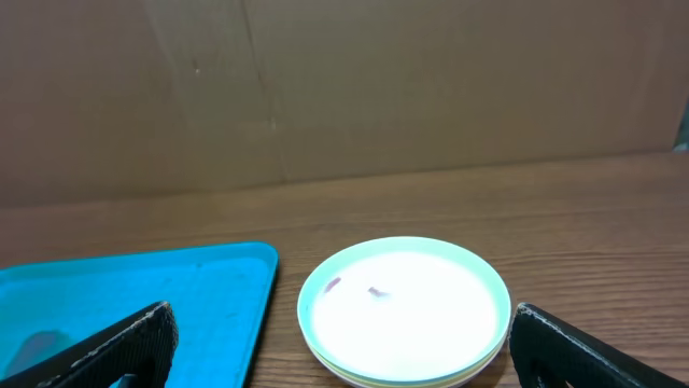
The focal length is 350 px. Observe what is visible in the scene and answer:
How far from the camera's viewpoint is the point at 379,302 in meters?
0.330

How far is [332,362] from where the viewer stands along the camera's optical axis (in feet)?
0.841

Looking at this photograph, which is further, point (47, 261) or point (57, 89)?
point (57, 89)

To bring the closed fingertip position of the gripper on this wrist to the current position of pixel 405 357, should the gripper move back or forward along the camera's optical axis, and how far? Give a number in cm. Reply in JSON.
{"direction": "forward", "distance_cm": 17.7}

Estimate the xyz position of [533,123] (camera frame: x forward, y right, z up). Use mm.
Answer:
(547, 302, 109)

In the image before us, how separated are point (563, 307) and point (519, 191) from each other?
8.97 inches

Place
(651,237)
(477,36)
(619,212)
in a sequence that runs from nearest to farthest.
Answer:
(651,237) < (619,212) < (477,36)

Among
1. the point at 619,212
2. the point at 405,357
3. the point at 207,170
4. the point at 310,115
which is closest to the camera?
the point at 405,357

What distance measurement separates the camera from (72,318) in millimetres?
384

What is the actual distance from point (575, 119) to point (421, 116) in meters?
0.235

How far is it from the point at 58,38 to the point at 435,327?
696 millimetres

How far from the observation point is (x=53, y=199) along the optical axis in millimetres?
719

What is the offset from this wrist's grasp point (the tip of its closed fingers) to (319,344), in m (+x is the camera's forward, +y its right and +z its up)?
(0.194, -0.018, -0.091)

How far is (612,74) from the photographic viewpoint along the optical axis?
19.73 inches

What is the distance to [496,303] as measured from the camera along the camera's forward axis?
0.959 ft

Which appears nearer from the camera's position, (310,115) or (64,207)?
(310,115)

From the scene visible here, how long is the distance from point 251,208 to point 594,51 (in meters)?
0.561

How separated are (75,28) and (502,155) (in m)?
0.714

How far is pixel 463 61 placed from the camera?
51.6 centimetres

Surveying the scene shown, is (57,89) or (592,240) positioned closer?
(592,240)

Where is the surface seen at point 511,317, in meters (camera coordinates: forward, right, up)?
(0.303, 0.149, -0.109)

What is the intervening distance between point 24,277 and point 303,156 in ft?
1.403

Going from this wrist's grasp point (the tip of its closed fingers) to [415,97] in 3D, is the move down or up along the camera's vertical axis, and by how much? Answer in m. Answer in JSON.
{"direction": "up", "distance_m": 0.184}

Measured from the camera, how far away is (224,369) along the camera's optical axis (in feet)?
0.974

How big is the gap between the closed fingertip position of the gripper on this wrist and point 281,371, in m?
0.231

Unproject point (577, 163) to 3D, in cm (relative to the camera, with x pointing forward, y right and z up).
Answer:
(55.1, 37.5, 4.7)

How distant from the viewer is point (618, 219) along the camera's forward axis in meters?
0.408
